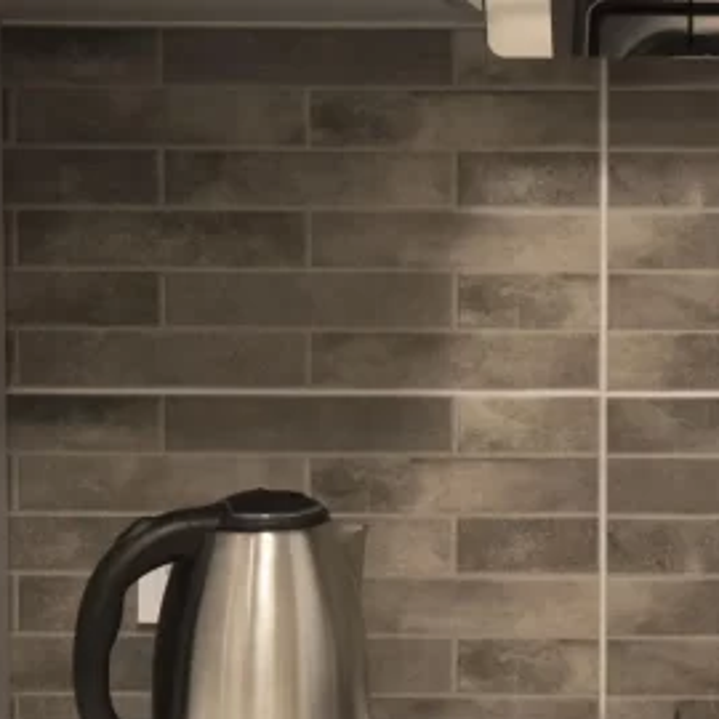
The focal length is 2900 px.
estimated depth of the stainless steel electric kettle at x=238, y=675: 6.2 ft.
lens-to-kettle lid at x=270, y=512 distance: 6.2 ft.
